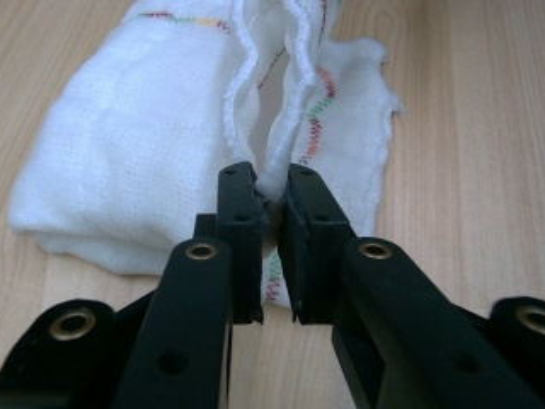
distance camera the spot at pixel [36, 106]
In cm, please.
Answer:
19.0
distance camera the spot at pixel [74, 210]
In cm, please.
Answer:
12.9
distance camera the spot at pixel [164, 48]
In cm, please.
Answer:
15.5
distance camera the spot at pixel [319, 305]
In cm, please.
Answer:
8.5
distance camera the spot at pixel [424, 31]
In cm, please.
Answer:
21.0
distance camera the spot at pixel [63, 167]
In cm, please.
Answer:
13.1
